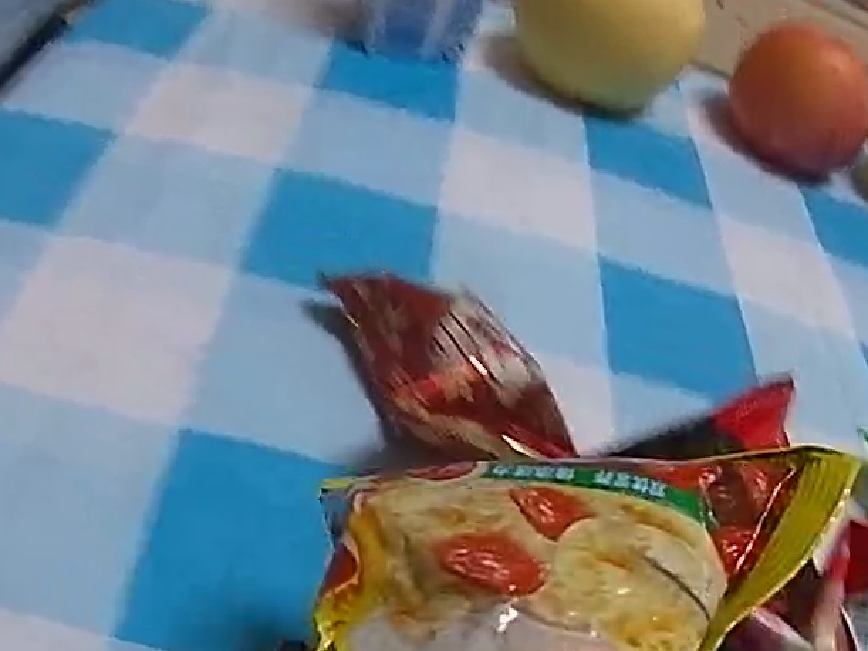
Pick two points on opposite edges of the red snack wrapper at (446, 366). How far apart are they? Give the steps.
Actual size ~ 3.6 cm
Opposite edges: (375, 401), (512, 335)
Apparent size = sqrt((512 - 375)**2 + (401 - 335)**2) = 152 px
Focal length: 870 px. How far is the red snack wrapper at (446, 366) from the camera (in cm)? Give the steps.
Depth = focal length * actual size / apparent size = 870 * 3.6 / 152 = 20.6 cm
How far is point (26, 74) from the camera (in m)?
0.27
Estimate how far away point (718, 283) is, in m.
0.30
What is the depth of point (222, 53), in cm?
30.8
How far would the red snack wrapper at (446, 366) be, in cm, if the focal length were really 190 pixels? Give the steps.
Depth = focal length * actual size / apparent size = 190 * 3.6 / 152 = 4.5 cm
